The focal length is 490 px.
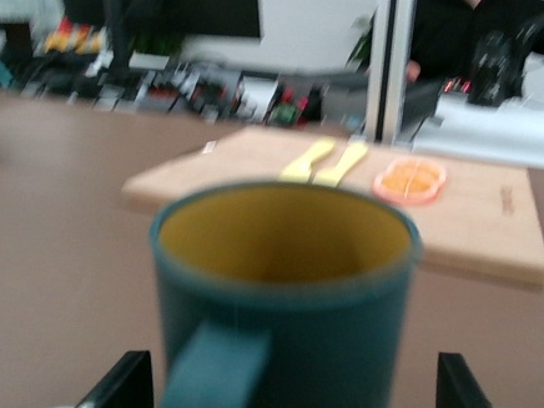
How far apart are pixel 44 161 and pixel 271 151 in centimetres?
23.0

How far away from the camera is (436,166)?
47.0cm

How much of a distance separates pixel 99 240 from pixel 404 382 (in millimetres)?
231

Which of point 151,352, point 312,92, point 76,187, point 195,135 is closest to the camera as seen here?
point 151,352

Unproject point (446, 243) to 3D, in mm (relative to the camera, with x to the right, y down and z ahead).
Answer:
(120, 28, 324)

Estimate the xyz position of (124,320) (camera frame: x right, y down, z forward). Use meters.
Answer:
(-0.077, 0.061, 0.264)

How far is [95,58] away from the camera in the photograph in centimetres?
108.2

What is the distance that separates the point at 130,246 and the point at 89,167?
18.8 centimetres

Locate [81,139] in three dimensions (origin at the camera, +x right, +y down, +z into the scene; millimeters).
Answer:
(-224, -77, 600)

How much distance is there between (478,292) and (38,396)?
0.790ft

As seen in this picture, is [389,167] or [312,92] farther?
[312,92]

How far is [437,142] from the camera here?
27.14 inches

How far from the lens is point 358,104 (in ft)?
2.35

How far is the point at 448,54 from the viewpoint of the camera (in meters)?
1.21

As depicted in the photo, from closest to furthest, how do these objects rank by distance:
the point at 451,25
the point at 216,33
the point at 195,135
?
the point at 195,135 < the point at 216,33 < the point at 451,25

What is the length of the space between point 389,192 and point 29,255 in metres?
0.27

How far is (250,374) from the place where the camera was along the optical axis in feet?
0.35

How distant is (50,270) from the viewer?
311 millimetres

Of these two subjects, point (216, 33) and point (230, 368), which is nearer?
point (230, 368)

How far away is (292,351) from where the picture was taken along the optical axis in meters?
0.11

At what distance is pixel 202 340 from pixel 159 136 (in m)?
0.54

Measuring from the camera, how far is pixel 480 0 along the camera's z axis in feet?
3.84

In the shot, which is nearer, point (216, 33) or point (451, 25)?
point (216, 33)
